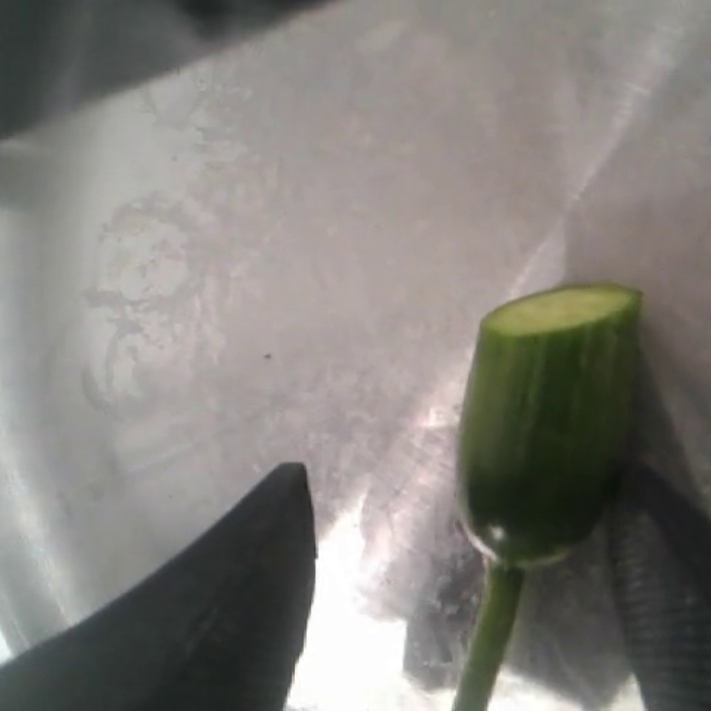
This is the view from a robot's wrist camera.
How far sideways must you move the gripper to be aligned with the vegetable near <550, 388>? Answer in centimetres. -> 1.2 cm to the right
